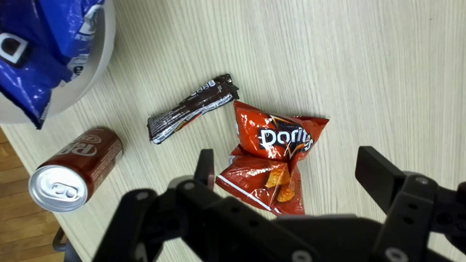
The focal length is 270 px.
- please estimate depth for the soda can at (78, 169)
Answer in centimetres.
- 26.4 centimetres
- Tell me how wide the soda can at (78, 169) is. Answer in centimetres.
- 6.0 centimetres
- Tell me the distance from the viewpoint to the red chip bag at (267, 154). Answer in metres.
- 0.310 metres
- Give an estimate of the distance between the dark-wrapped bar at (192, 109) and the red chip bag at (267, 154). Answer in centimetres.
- 10.7 centimetres
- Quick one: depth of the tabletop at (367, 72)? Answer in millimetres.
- 344 millimetres
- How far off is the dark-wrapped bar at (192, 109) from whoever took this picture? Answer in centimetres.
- 32.8 centimetres
